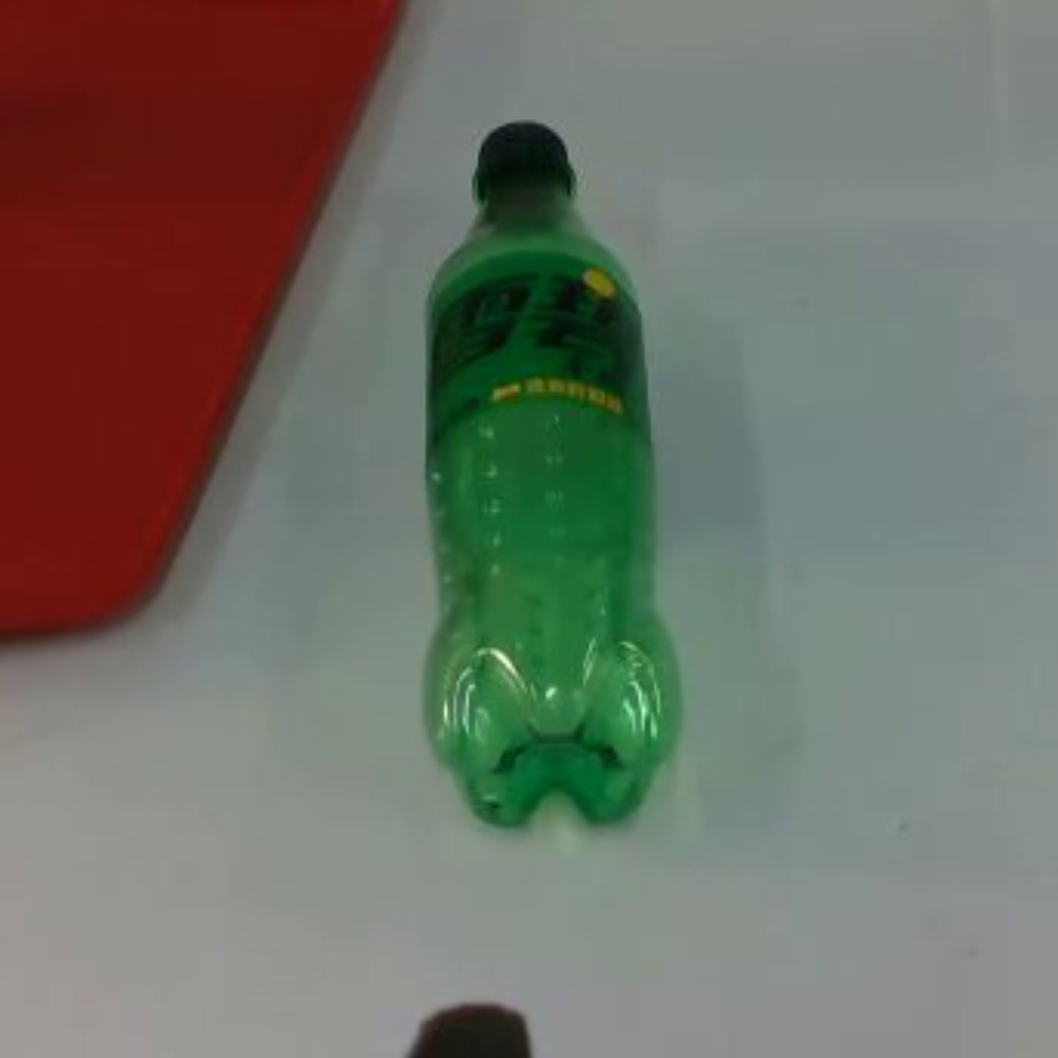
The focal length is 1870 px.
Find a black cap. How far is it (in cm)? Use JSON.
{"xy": [525, 149], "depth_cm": 57.5}
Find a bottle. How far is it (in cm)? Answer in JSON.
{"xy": [550, 673], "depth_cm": 44.0}
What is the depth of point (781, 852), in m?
0.457
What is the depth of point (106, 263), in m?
0.606
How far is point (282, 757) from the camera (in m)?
0.480
